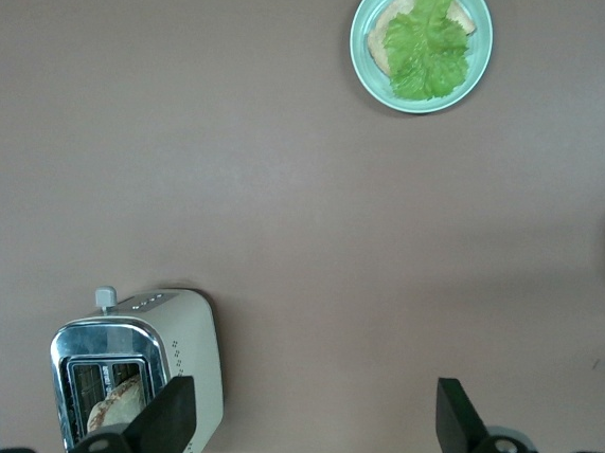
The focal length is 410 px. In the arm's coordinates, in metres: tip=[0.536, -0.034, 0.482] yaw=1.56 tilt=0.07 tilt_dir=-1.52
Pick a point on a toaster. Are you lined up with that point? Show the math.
Toaster: at (137, 359)
Where the gripper would land: (357, 259)
Offset right in the image ~ -0.263 m
Offset up in the image ~ -0.100 m
Image right, in the arm's axes = (cos(yaw), sin(yaw)) = (cos(1.56), sin(1.56)) = (0.011, 1.000)
Image up, in the arm's axes = (-sin(yaw), cos(yaw)) = (-1.000, 0.011)
Move = offset right * image right + offset up * image up = -0.263 * (0.011, 1.000) + (-0.100) * (-1.000, 0.011) = (0.097, -0.264) m
New position = tip + move = (0.536, -0.034) + (0.097, -0.264) = (0.633, -0.298) m
Distance to move = sqrt(0.097**2 + (-0.264)**2) = 0.281 m
Lined up (within 0.02 m)? 0.281 >= 0.02, so no
